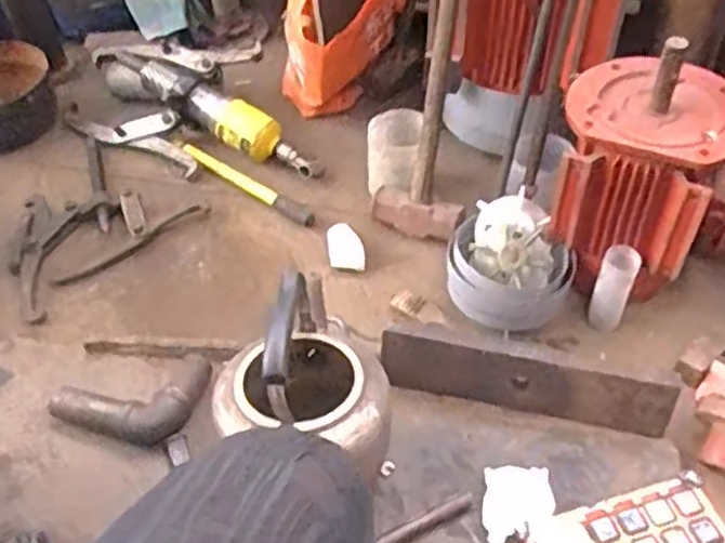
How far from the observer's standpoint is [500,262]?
1.133m

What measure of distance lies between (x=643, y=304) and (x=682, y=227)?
198 millimetres

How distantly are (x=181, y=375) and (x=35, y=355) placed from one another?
0.789 feet

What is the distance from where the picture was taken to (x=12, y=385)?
43.30 inches

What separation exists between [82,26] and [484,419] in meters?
1.318

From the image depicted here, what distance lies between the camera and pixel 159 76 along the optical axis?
1441 mm

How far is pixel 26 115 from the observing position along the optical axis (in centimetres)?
149.3

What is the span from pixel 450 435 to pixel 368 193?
50.7 centimetres

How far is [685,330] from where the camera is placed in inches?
45.20

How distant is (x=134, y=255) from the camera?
127.3 centimetres

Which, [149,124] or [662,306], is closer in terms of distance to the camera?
[662,306]

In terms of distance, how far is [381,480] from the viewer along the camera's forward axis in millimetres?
975

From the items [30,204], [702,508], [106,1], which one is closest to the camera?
[702,508]

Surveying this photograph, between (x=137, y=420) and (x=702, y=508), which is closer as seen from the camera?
(x=702, y=508)

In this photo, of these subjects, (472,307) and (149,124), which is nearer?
(472,307)

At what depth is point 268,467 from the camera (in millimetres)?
480

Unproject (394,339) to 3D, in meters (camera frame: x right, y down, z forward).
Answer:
(0.043, 0.092, 1.024)

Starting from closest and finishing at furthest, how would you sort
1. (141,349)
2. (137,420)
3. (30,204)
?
1. (137,420)
2. (141,349)
3. (30,204)

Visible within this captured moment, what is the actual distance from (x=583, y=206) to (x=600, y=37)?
1.014 feet

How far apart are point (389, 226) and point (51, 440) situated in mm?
622

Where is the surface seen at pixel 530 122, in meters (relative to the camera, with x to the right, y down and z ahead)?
(0.276, -0.244, 1.233)

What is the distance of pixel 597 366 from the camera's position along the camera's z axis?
1.011 meters

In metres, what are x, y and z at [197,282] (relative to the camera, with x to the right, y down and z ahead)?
(-0.276, 0.019, 1.256)
